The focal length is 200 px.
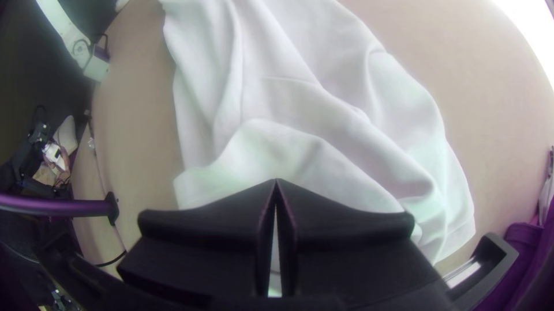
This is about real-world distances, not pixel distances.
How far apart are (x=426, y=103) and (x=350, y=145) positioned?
8.7 cm

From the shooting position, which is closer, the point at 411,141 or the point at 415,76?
the point at 411,141

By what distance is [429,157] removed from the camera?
0.114m

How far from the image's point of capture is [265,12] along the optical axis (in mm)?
176

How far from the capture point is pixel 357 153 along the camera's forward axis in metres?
0.134

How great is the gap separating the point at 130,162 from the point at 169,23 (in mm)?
208

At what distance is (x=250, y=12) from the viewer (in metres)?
0.179

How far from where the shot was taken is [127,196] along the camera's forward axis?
22.3 cm

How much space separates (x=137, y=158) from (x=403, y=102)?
32.3 cm

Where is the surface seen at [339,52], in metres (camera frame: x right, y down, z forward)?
(0.057, -0.074, 0.166)

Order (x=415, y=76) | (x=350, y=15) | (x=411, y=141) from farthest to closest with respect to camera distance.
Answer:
(x=350, y=15) → (x=415, y=76) → (x=411, y=141)

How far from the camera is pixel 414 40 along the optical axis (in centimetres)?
15.0

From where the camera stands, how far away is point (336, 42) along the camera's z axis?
16.9 centimetres

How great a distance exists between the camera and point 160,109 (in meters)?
0.226

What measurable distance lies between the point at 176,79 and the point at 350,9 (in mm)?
222

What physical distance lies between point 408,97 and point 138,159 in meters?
0.326

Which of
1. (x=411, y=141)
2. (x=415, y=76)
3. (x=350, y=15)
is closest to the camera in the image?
(x=411, y=141)

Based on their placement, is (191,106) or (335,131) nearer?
(335,131)

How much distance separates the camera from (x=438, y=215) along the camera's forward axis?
3.84 inches

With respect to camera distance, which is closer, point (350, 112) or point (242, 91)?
point (350, 112)

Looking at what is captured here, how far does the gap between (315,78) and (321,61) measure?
0.74 inches

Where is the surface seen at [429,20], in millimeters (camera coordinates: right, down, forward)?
(172, -126, 147)

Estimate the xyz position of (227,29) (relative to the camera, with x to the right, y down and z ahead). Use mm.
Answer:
(-53, -107, 182)
